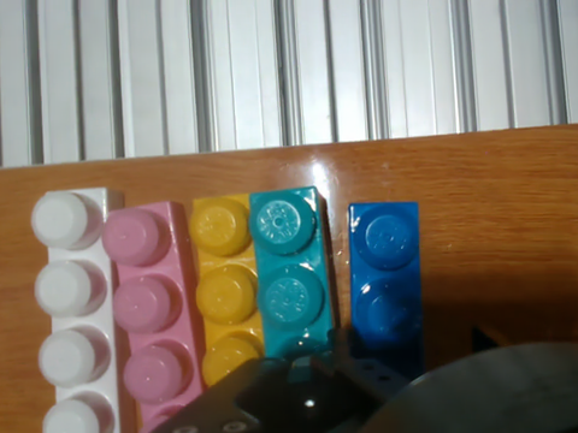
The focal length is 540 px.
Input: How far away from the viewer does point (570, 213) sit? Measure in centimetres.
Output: Maybe 27 centimetres.
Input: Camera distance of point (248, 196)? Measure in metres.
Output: Looks like 0.24 metres.
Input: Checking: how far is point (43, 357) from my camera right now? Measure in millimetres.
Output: Its depth is about 253 millimetres.
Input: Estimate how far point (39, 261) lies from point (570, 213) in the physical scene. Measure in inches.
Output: I'd say 11 inches.
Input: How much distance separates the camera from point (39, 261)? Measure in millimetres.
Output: Maybe 296 millimetres.
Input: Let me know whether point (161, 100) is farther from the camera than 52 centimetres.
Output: No.
